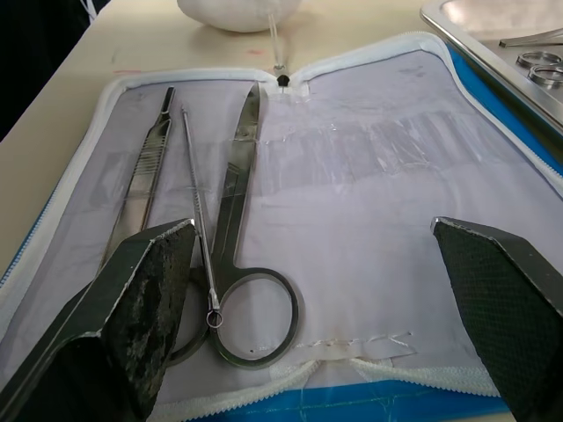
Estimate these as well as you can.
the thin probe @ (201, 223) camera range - 112 millimeters
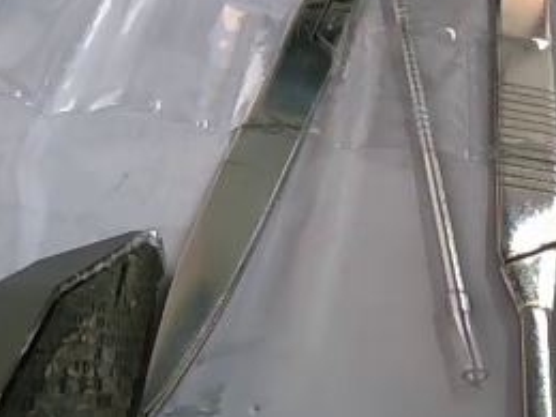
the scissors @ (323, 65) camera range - 134 millimeters
